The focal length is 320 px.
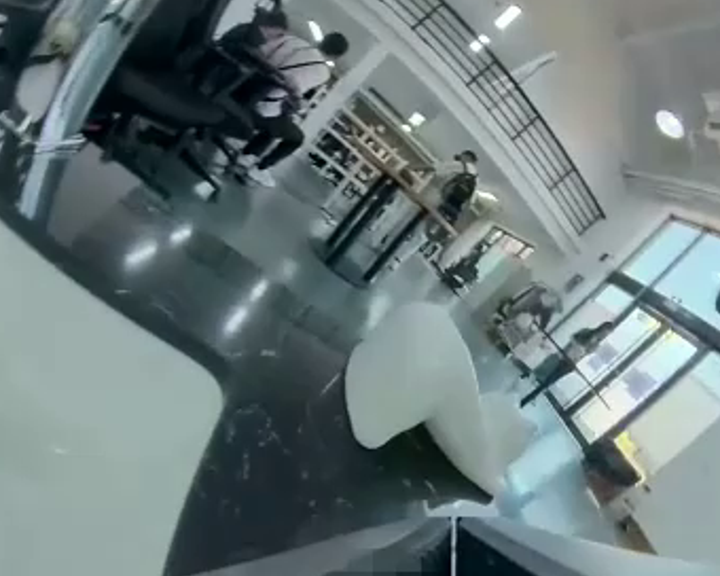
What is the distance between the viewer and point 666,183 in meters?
3.899

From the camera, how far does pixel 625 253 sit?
4.290 meters

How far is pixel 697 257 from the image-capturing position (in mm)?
3199

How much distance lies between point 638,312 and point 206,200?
17.738ft

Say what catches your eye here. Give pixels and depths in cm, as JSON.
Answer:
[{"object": "soap dish", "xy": [416, 384], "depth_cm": 17.8}]

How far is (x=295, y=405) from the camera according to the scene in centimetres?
16.2

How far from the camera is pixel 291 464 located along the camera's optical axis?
0.127 meters

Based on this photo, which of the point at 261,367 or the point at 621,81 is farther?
the point at 621,81

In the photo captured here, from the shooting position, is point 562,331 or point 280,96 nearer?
point 280,96

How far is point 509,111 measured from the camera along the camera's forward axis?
4945 millimetres

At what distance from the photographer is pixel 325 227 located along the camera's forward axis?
311.4 cm

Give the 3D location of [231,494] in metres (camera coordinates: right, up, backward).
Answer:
(-0.050, -0.070, -0.100)

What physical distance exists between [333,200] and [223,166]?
1546 mm

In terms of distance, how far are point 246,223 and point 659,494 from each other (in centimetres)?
492.4

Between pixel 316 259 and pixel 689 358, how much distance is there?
458.2 cm

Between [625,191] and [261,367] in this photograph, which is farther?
[625,191]

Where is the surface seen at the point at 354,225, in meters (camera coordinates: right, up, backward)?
(-0.041, 0.416, -2.199)

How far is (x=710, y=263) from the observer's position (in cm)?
296.6
